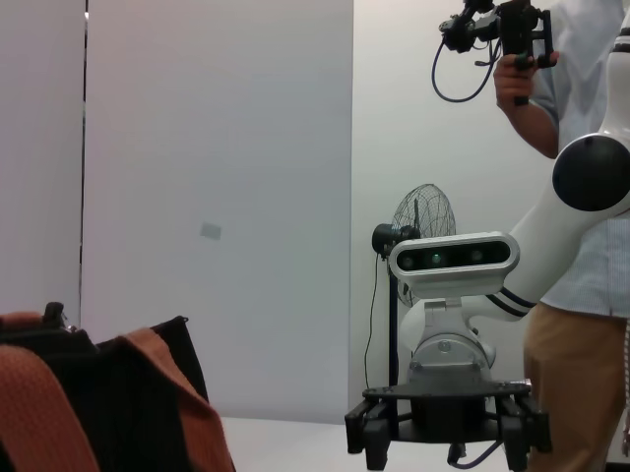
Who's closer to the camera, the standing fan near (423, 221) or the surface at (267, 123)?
The surface at (267, 123), I think.
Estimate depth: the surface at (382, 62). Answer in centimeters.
Close to 241.9 centimeters.
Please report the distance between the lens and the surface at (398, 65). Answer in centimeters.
Depth: 241.2 centimeters.
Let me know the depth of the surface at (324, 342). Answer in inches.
Approximately 33.6 inches.
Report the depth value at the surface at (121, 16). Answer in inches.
About 35.1 inches from the camera.
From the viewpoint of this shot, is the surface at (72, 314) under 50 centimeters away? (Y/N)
N
